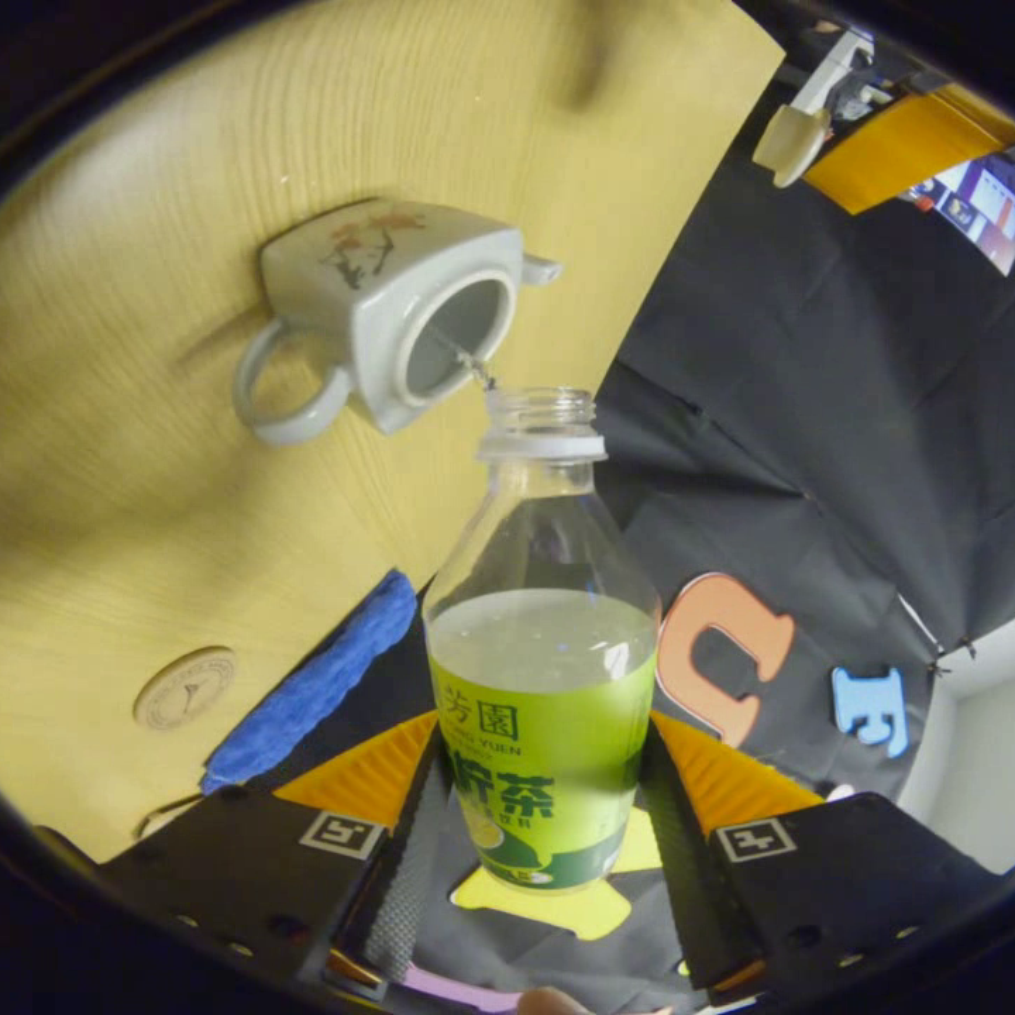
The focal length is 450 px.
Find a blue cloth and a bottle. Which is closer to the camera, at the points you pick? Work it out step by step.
Blue cloth: pixel (303, 699), depth ≈ 39.4 cm
Bottle: pixel (542, 601), depth ≈ 9.9 cm
Compare the depths: 9.9 < 39.4
Answer: bottle
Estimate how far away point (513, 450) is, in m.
0.104
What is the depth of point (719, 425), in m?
0.926
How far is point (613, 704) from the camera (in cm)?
9.8
